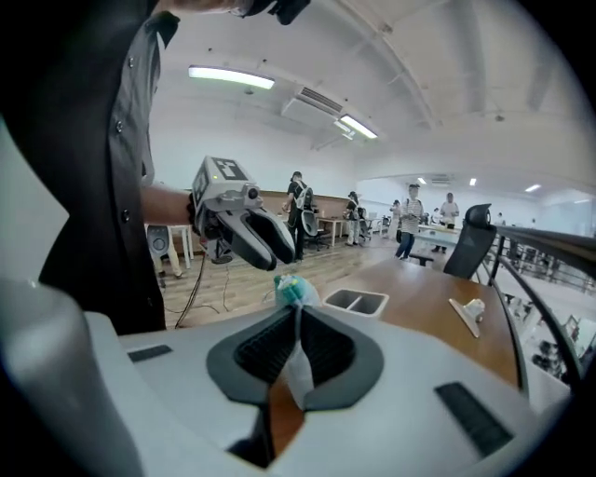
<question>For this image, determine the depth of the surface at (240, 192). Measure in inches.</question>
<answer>8.1 in</answer>
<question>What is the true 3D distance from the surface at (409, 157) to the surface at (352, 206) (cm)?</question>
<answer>210.2 cm</answer>
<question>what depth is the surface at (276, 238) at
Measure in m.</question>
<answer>0.209 m</answer>
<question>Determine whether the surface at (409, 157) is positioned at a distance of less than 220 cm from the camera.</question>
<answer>Nope</answer>
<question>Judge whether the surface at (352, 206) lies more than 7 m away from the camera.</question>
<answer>Nope</answer>
